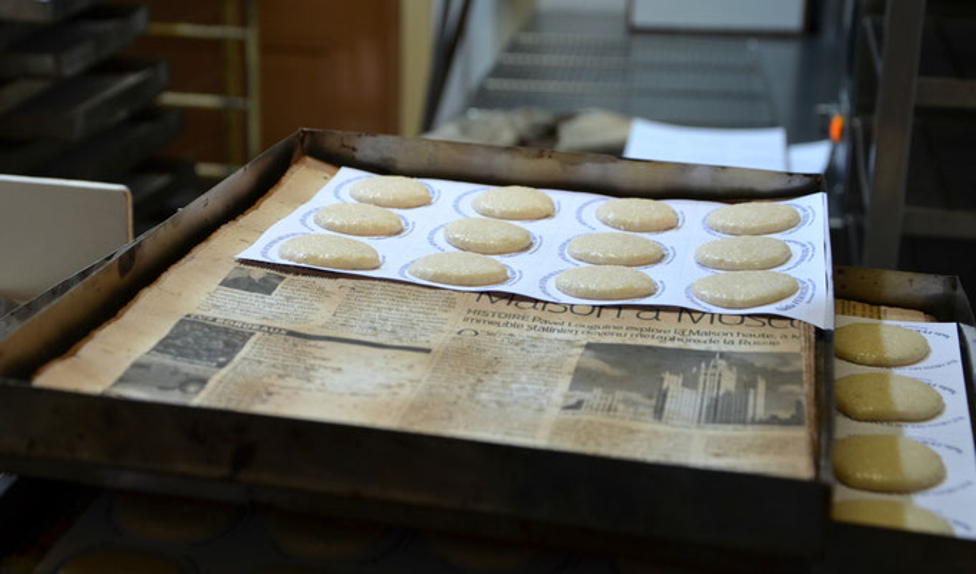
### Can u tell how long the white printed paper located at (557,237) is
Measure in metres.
0.293

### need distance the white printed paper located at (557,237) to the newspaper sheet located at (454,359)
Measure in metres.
0.183

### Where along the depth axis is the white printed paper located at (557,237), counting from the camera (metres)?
0.891

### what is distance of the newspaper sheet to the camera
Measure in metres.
0.726

